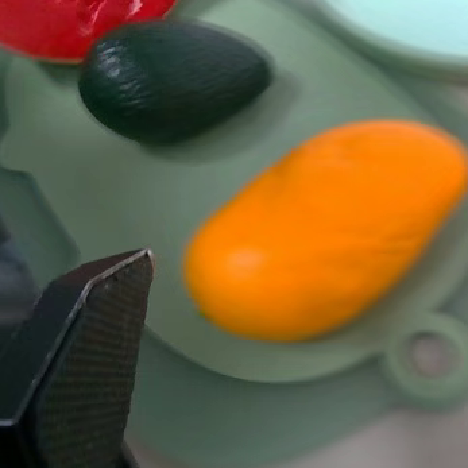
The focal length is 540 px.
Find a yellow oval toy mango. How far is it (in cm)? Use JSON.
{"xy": [335, 221], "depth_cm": 17.3}
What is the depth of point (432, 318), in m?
0.202
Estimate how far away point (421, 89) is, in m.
0.269
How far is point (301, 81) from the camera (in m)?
0.280
